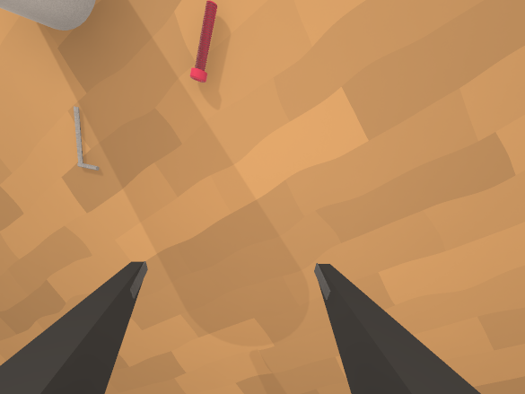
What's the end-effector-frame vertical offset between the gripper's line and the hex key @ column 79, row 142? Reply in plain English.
In the wrist camera image, the vertical offset of the hex key @ column 79, row 142 from the gripper's pointing line is 4.6 cm up.
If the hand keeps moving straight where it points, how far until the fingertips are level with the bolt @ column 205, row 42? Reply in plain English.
Along where the gripper points, the separation between its tips and the bolt @ column 205, row 42 is 6.3 cm.
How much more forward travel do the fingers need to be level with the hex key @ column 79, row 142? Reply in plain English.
Counting only the direction the gripper points, the hex key @ column 79, row 142 is ahead of the jaw tips by 7.3 cm.
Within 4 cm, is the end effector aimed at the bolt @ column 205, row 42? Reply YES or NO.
NO
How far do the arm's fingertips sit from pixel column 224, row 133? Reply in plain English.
The straight-line distance between the gripper tips and pixel column 224, row 133 is 8.0 cm.
